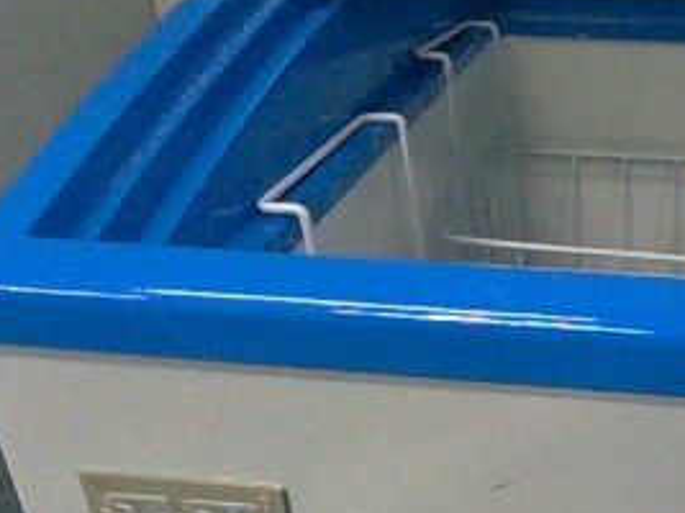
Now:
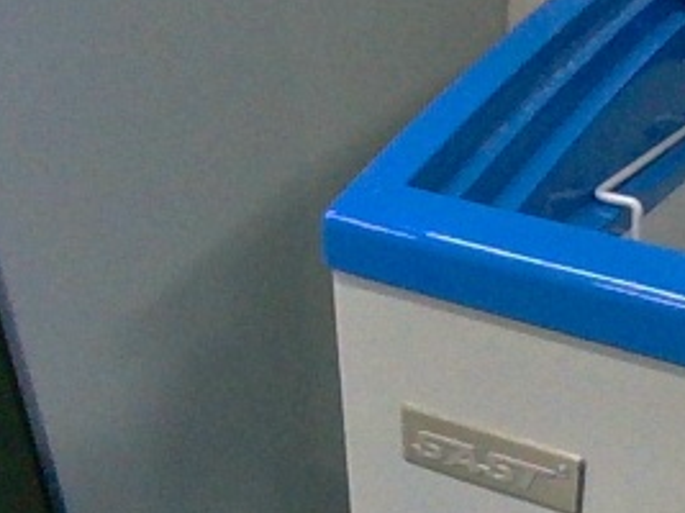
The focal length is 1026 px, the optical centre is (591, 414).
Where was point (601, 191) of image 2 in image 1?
[264, 202]
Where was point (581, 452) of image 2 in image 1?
[280, 479]
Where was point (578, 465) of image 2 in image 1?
[280, 493]
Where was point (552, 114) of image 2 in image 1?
[192, 134]
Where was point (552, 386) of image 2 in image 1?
[235, 417]
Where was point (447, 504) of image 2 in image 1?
out of view
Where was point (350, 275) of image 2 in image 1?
out of view
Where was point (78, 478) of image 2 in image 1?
out of view
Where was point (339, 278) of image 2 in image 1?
out of view
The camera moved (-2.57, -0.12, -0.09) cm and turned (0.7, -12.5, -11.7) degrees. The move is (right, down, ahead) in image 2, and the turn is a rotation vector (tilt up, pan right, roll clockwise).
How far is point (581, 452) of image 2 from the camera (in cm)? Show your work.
In image 1: (280, 479)
Lens distortion: small
Corrected for the turn = (280, 479) rotated by (-0.7, 12.5, 11.7) degrees = (504, 449)
Shift in x = 504 - 581 = -77 px
Pixels from centre = 504 - 591 = -87 px
Depth = (focal length * move right - pixels from centre * move ahead) / shift = (1026 * (-2.57) - (-87) * (-0.09)) / (-77) = (-2636.82 - 7.83) / (-77) = -2644.65 / (-77) = 34.3 cm
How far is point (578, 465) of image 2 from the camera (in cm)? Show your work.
In image 1: (280, 493)
Lens distortion: small
Corrected for the turn = (280, 493) rotated by (-0.7, 12.5, 11.7) degrees = (501, 462)
Shift in x = 501 - 578 = -77 px
Pixels from centre = 501 - 591 = -90 px
Depth = (focal length * move right - pixels from centre * move ahead) / shift = (1026 * (-2.57) - (-90) * (-0.09)) / (-77) = (-2636.82 - 8.1) / (-77) = -2644.92 / (-77) = 34.3 cm
